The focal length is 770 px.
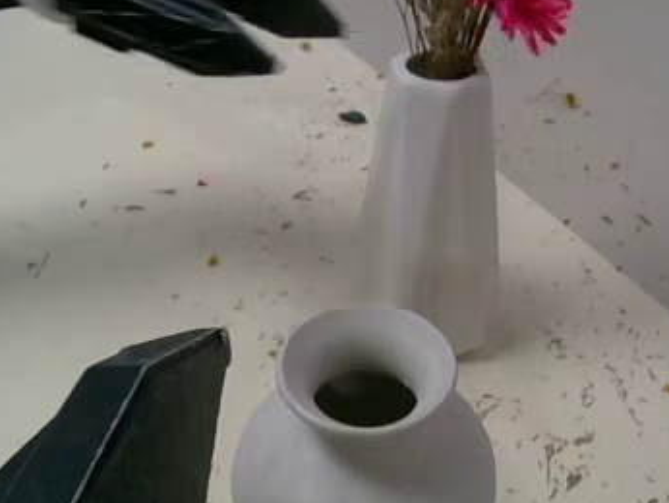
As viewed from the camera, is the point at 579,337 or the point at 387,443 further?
the point at 579,337

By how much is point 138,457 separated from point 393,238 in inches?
10.65

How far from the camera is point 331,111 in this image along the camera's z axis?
1.938 ft

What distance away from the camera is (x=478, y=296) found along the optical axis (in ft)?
1.177

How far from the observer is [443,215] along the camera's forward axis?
32.6 cm

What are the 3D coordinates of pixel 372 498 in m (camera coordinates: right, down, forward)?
(0.010, 0.062, 0.188)

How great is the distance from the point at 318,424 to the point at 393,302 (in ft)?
0.575

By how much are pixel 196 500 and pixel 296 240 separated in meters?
0.377

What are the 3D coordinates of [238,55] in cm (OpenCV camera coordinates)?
(-3.7, -7.8, 31.0)

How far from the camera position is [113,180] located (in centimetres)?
51.0

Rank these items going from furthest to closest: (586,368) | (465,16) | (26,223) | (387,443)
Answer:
(26,223) > (586,368) > (465,16) > (387,443)

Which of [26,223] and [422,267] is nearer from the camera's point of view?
[422,267]

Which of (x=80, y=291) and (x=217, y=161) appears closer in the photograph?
(x=80, y=291)

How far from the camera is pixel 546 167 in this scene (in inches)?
21.02

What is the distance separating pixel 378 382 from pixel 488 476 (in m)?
0.041

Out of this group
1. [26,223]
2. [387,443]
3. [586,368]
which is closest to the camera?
[387,443]

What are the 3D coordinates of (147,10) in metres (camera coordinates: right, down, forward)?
(-0.070, -0.091, 0.300)

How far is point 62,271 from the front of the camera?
0.438 m

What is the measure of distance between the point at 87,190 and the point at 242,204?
0.325 ft

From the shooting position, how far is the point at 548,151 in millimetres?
549

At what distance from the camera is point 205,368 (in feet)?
0.313

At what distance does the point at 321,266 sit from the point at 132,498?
37.7 centimetres

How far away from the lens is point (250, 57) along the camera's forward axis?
1.022ft
